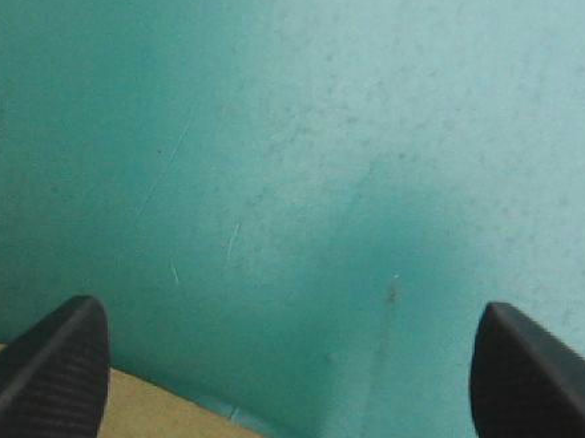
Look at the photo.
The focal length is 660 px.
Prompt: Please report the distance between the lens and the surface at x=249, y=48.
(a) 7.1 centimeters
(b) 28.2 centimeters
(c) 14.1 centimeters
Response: (b)

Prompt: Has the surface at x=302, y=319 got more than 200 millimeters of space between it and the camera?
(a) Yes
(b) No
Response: (a)

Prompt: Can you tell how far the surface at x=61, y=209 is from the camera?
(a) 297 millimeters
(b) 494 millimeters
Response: (a)

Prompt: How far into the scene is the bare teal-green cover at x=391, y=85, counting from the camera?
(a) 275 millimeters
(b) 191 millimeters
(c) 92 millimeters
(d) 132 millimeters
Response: (a)

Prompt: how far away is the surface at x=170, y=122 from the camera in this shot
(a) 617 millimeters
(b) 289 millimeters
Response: (b)

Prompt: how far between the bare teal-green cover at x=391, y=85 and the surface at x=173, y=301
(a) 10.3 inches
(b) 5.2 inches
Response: (b)

